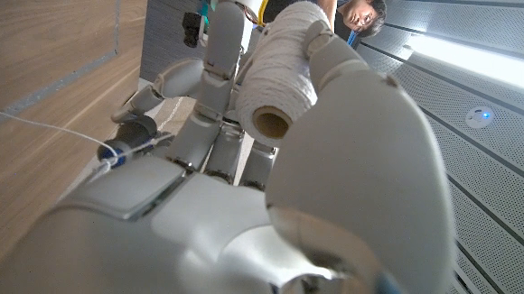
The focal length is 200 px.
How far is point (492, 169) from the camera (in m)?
0.834
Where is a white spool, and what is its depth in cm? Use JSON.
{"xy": [277, 96], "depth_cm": 10.2}
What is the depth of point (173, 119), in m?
0.870
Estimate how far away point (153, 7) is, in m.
1.355
